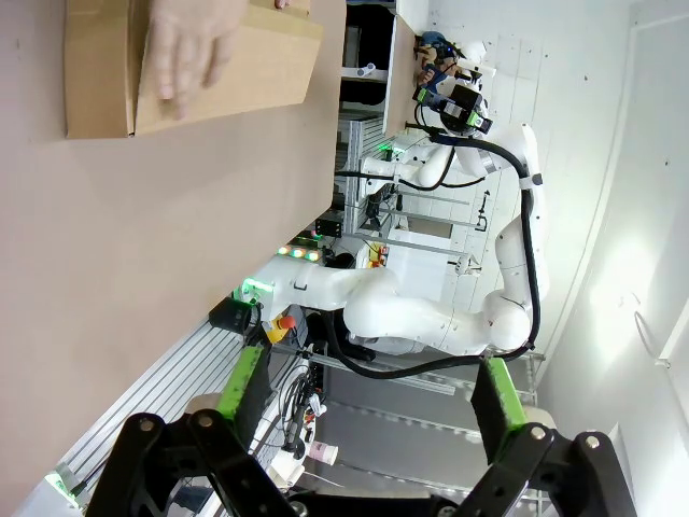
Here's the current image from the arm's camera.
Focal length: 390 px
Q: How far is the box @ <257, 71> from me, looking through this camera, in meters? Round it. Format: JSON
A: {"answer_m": 0.4}
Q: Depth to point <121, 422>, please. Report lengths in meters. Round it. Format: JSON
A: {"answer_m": 0.6}
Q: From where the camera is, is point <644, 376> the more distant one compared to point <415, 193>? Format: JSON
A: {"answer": false}
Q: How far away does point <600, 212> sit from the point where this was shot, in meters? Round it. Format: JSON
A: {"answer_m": 3.0}
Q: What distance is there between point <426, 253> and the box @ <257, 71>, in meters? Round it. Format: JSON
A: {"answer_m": 1.8}
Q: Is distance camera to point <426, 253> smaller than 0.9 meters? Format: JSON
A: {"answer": false}
